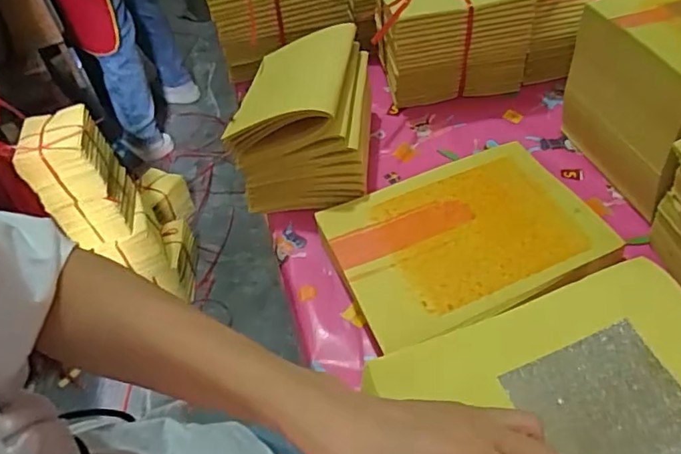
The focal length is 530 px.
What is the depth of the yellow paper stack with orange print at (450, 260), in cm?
49.1
